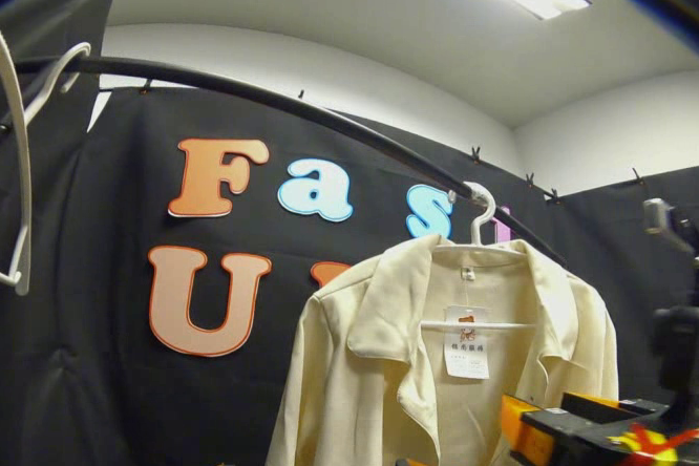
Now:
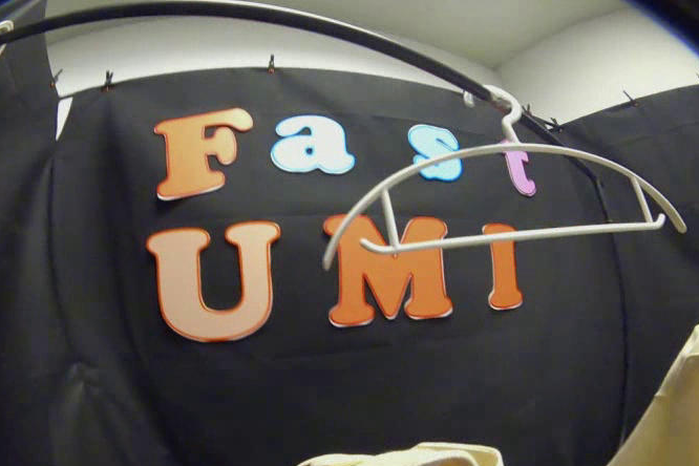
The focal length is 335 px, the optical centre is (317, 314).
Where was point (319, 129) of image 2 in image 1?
[327, 175]
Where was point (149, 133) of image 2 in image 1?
[173, 147]
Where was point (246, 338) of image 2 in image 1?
[221, 357]
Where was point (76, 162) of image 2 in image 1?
[100, 159]
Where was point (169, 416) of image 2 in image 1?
[134, 414]
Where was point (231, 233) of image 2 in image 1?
[227, 260]
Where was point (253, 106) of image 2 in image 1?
[272, 140]
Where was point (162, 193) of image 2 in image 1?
[172, 209]
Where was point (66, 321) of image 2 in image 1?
[59, 309]
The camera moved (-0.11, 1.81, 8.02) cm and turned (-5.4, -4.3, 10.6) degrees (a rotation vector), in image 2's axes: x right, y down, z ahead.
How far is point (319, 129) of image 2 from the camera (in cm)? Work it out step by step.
Same point in image 1: (327, 175)
Lens distortion: too large to triangulate
Depth by eye: about 80.7 cm
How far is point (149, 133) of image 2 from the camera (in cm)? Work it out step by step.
Same point in image 1: (173, 147)
Lens distortion: too large to triangulate
Depth by eye: about 72.0 cm
